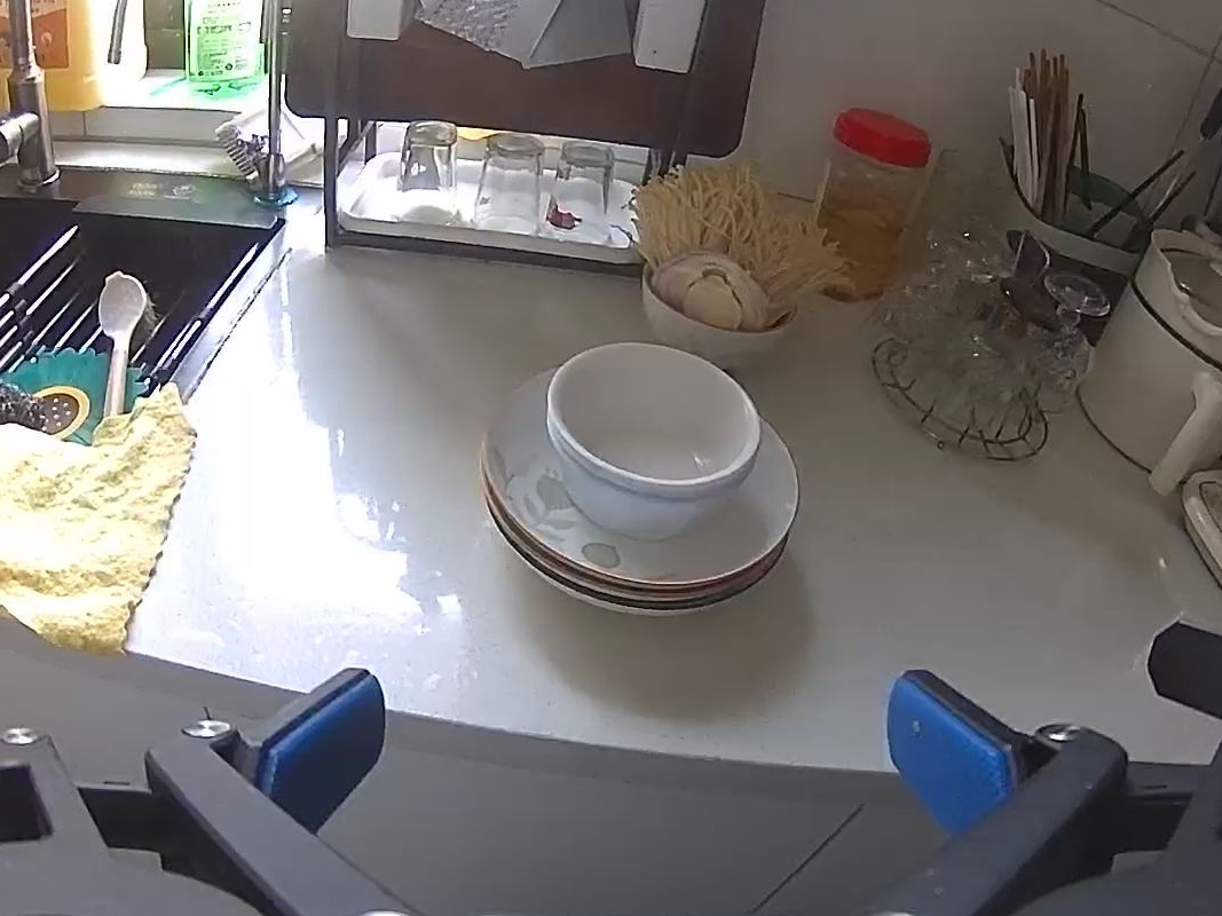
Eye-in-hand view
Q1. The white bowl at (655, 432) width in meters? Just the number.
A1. 0.119

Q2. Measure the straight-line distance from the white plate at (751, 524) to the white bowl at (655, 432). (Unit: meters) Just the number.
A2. 0.084

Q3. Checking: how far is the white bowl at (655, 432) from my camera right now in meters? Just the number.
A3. 0.520

